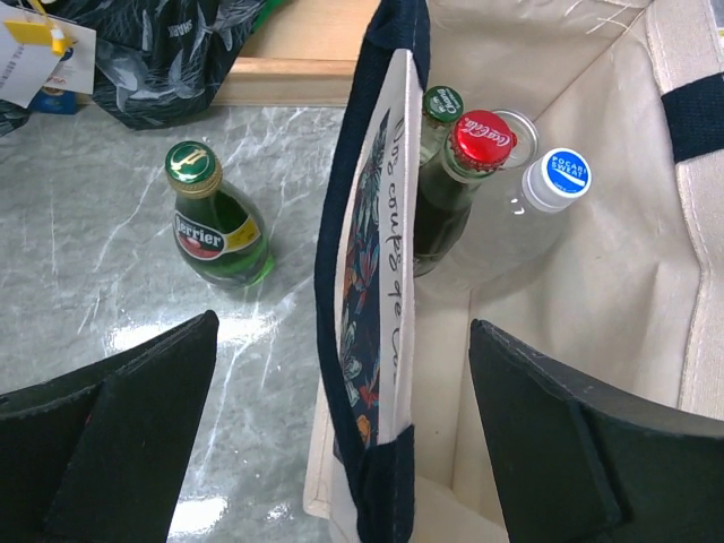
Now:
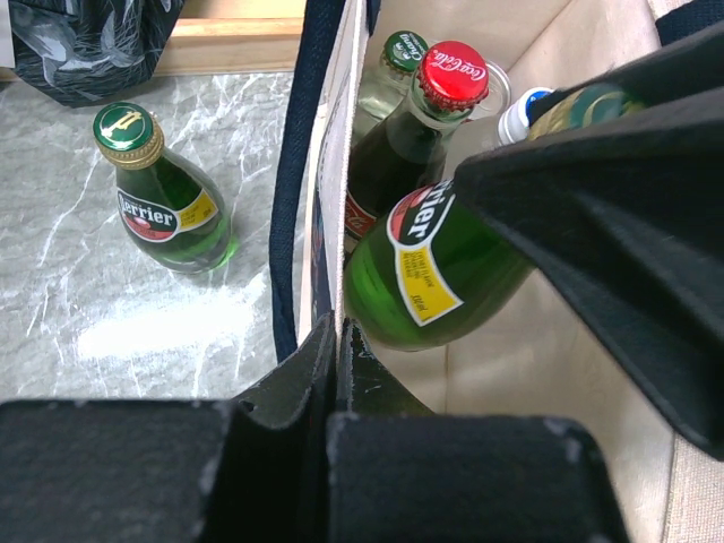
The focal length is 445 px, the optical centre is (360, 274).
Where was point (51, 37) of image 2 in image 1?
[126, 70]
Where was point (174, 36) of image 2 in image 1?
[232, 72]
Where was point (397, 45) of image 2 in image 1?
[434, 99]
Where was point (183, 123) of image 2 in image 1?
[233, 149]
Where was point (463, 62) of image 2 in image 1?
[490, 130]
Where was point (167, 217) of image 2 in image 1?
[216, 239]
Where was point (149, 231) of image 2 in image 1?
[199, 250]
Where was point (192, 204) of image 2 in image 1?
[239, 228]
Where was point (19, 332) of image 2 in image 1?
[72, 329]
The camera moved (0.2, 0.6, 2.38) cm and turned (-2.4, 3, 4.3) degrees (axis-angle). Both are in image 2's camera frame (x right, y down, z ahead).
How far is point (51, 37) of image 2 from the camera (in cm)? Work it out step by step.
In image 1: (126, 70)
Lens distortion: small
Without the rotation = (126, 70) rotated by (2.4, -3, -4.3) degrees = (74, 60)
Disparity in x = 74 − 51 = 23 px
Pixels from centre = 74 − 360 = -286 px
Depth = (focal length × move right − pixels from centre × move ahead) / disparity = (445 × 0.2 − (-286) × 2.38) / 23 = (89 − (-680.68)) / 23 = 769.68 / 23 = 33.5 cm
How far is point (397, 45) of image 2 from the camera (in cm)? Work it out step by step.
In image 1: (434, 99)
Lens distortion: small
Without the rotation = (434, 99) rotated by (2.4, -3, -4.3) degrees = (397, 74)
Disparity in y = 74 − 45 = 29 px
Pixels from centre = 74 − 274 = -200 px
Depth = (focal length × move down − pixels from centre × move ahead) / disparity = (445 × 0.6 − (-200) × 2.38) / 29 = (267 − (-476)) / 29 = 743 / 29 = 25.6 cm
